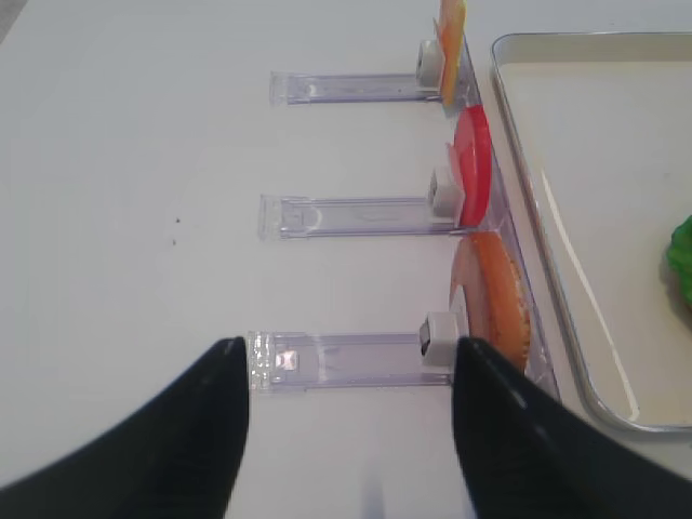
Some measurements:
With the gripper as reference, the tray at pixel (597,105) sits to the right.
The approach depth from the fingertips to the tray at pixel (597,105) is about 13in.
